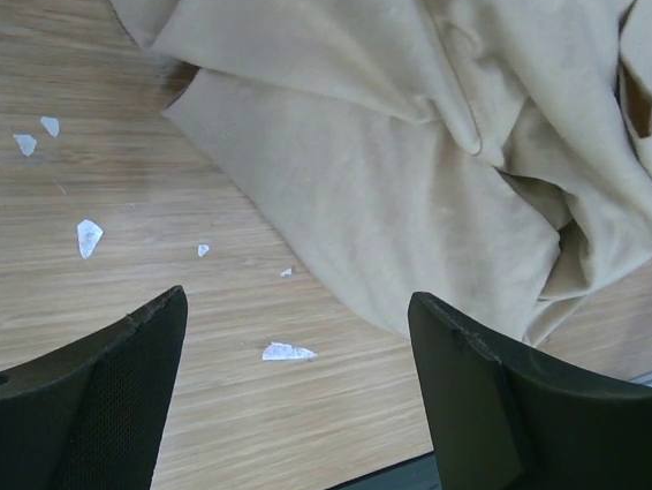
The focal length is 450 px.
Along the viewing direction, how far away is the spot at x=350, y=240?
roughly 24 cm
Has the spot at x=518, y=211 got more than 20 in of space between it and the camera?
no
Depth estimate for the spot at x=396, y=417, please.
roughly 34 cm
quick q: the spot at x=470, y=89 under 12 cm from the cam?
no
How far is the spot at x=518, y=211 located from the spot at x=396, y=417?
roughly 18 cm
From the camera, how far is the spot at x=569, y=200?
roughly 23 cm
